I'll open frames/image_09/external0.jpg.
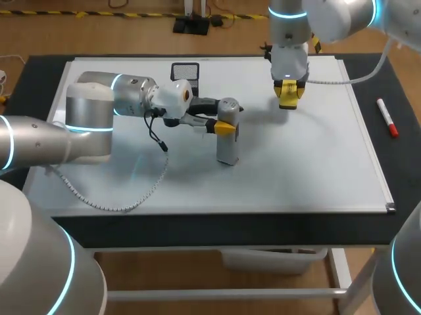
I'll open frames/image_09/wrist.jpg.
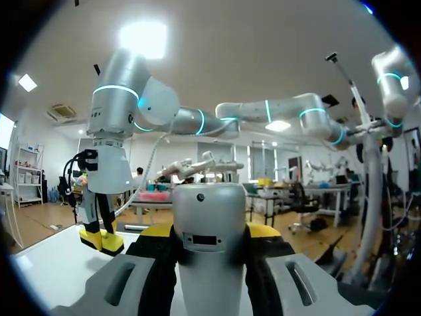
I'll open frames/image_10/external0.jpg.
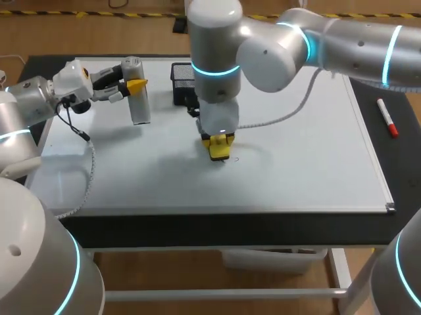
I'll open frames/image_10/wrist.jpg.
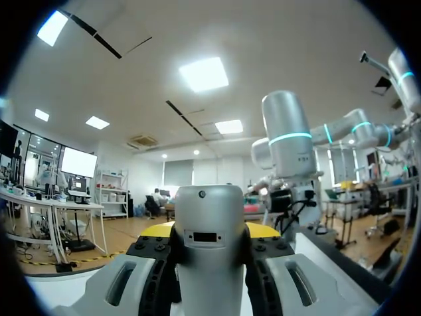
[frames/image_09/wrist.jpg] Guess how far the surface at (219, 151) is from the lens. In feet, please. 17.5 ft
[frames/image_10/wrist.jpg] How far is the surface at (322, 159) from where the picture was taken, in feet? 13.6 ft
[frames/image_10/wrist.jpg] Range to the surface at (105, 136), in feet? 11.6 ft
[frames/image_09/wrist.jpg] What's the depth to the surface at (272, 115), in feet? 1.7 ft
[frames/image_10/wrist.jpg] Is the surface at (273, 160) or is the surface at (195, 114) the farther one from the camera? The surface at (195, 114)
